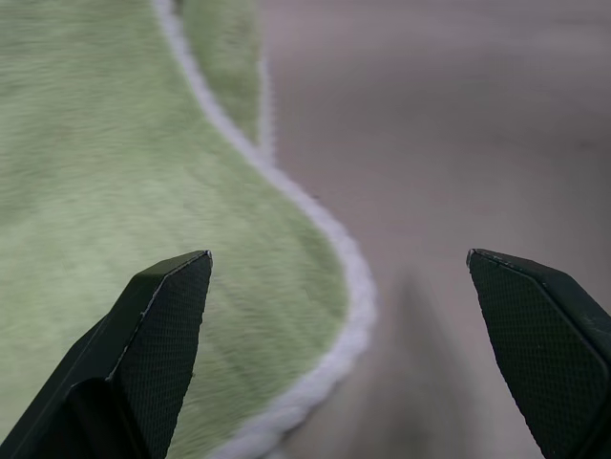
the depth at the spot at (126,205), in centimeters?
Roughly 14.4cm.
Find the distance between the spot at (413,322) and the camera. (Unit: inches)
Roughly 4.6in.
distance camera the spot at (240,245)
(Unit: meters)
Roughly 0.134m.
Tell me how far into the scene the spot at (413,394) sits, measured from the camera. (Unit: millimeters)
Roughly 106mm.
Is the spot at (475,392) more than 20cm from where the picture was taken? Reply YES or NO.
NO.
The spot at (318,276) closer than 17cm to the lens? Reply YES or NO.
YES.
